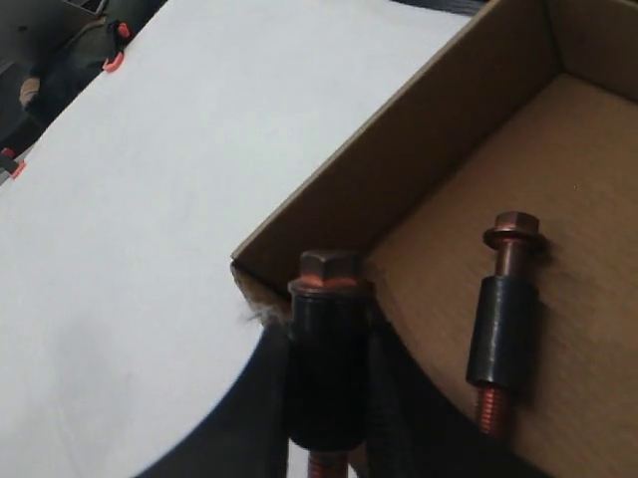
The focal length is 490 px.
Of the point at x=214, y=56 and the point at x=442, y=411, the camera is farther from the point at x=214, y=56.
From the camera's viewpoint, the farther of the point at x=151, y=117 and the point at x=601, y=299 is the point at x=151, y=117.
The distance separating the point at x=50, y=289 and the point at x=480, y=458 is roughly 0.33 m.
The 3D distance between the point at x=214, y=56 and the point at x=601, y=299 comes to 0.30 m.
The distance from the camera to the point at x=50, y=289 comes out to 0.32 m.
